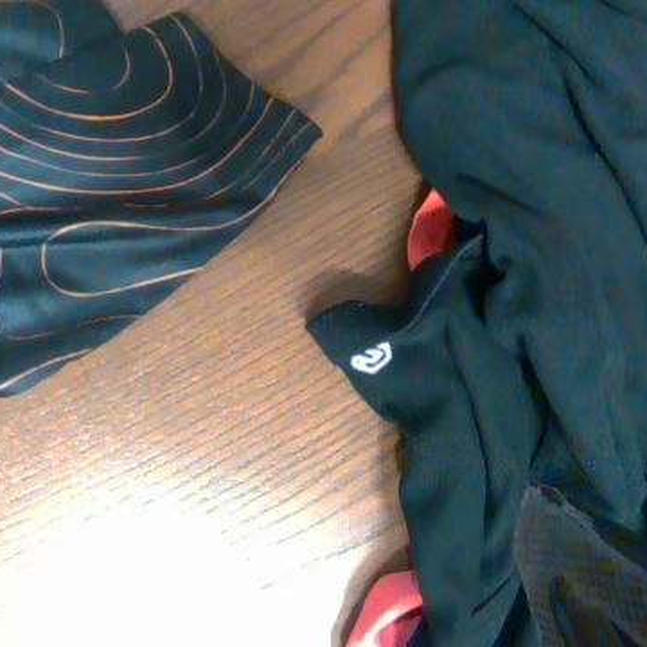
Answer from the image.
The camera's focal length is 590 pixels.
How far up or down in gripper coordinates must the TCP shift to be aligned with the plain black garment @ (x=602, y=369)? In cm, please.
Move 3.7 cm down.
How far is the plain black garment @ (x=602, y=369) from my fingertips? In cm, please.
Close to 18.7 cm.
